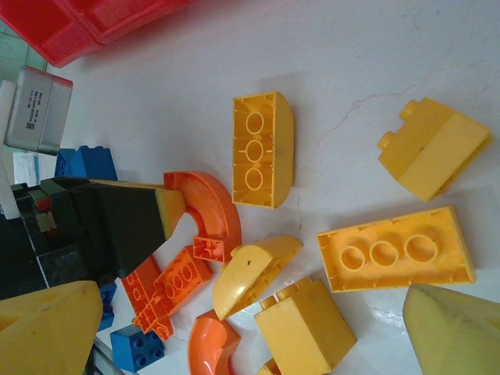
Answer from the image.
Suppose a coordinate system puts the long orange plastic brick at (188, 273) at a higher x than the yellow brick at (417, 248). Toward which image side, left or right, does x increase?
left
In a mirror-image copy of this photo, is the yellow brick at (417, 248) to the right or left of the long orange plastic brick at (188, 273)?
left
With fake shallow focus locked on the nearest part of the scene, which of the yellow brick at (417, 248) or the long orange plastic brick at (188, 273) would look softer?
the long orange plastic brick
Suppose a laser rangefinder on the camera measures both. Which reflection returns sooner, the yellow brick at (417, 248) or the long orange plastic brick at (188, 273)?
the yellow brick
